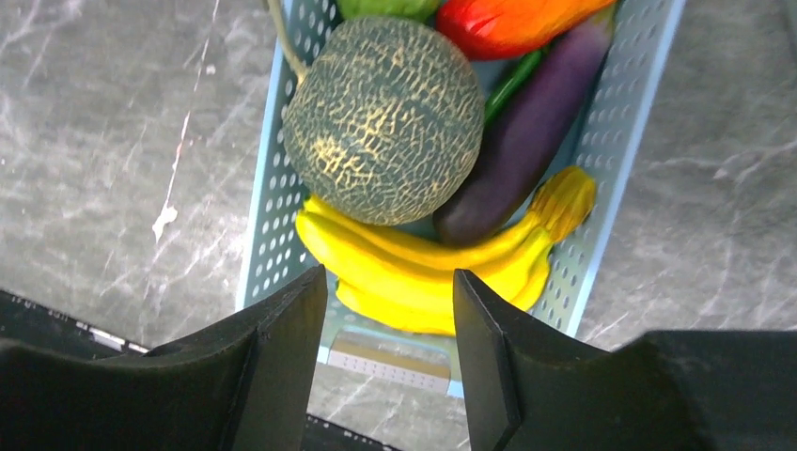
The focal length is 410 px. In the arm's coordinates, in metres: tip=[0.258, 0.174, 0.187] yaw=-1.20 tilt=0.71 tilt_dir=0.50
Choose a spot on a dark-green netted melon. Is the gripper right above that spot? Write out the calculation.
Dark-green netted melon: at (382, 124)
Spot straight below the gripper: (425, 209)
Offset right in the picture ≈ -0.011 m
Offset up in the picture ≈ 0.057 m
Picture right, in the arm's axes = (cos(yaw), sin(yaw)) = (cos(-1.20), sin(-1.20)) = (0.362, -0.932)
Picture up, in the arm's axes = (-sin(yaw), cos(yaw)) = (0.932, 0.362)
Move = offset right * picture right + offset up * picture up = -0.011 * (0.362, -0.932) + 0.057 * (0.932, 0.362) = (0.049, 0.031) m
New position = tip + move = (0.258, 0.174) + (0.049, 0.031) = (0.307, 0.205) m
Length of the move = sqrt(0.049^2 + 0.031^2) = 0.058 m
Lined up (within 0.02 m)? 0.058 >= 0.02, so no
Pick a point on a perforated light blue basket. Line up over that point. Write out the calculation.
Perforated light blue basket: at (599, 147)
Spot straight below the gripper: (425, 209)
Offset right in the picture ≈ 0.115 m
Offset up in the picture ≈ 0.047 m
Picture right, in the arm's axes = (cos(yaw), sin(yaw)) = (cos(-1.20), sin(-1.20)) = (0.362, -0.932)
Picture up, in the arm's axes = (-sin(yaw), cos(yaw)) = (0.932, 0.362)
Move = offset right * picture right + offset up * picture up = 0.115 * (0.362, -0.932) + 0.047 * (0.932, 0.362) = (0.085, -0.090) m
New position = tip + move = (0.258, 0.174) + (0.085, -0.090) = (0.343, 0.084) m
Length of the move = sqrt(0.085^2 + (-0.090)^2) = 0.124 m
Lined up before moving (within 0.02 m)? 0.124 >= 0.02, so no
